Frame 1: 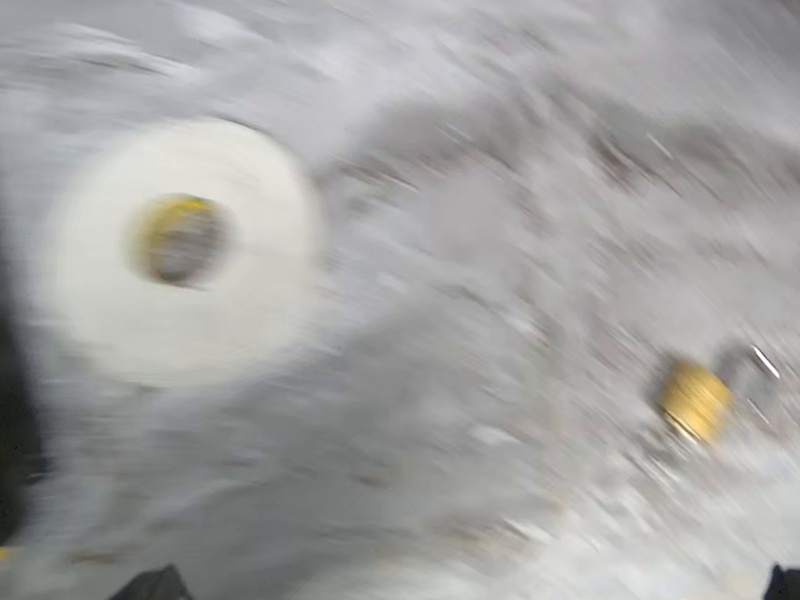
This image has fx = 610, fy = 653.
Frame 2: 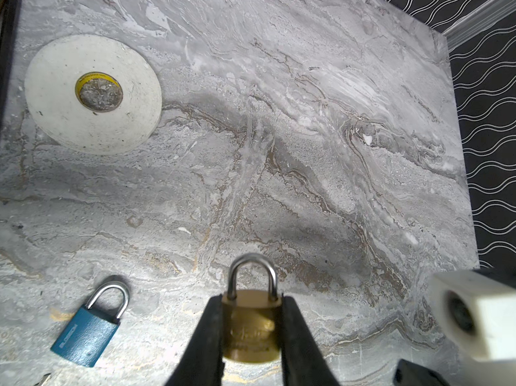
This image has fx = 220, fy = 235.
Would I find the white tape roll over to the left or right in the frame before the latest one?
left

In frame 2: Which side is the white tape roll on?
left

